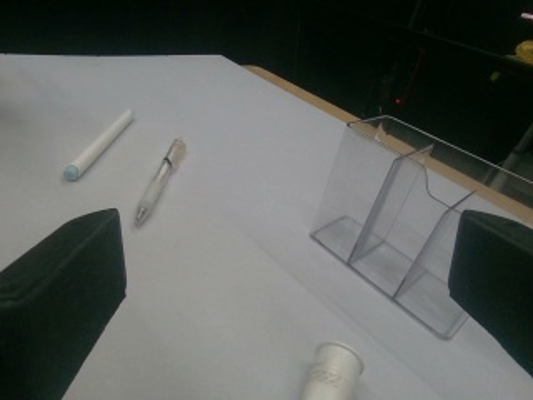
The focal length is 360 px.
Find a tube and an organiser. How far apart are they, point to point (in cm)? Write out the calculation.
Tube: pixel (330, 372), depth ~ 18.0 cm
Organiser: pixel (427, 219), depth ~ 22.4 cm
Gap across the image ~ 10.2 cm
Depth gap = 22.4 - 18.0 = 4.4 cm
Distance = sqrt(gap across the image**2 + depth gap**2) = sqrt(10.2**2 + 4.4**2) = 11.1 cm
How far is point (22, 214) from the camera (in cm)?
26.3
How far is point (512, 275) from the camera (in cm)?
7.3
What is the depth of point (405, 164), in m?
0.225
